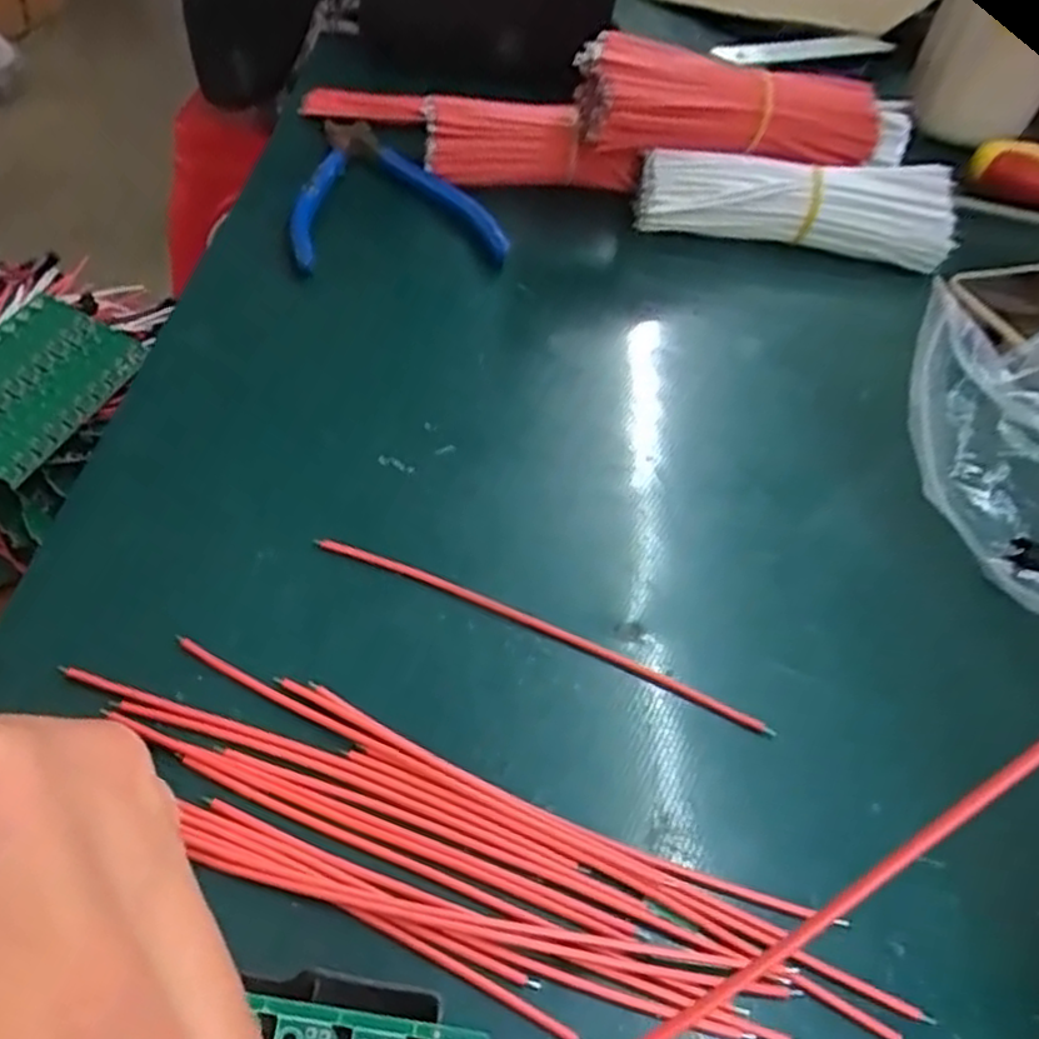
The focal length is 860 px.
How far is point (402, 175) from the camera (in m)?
0.417
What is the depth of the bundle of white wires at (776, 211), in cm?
41.4
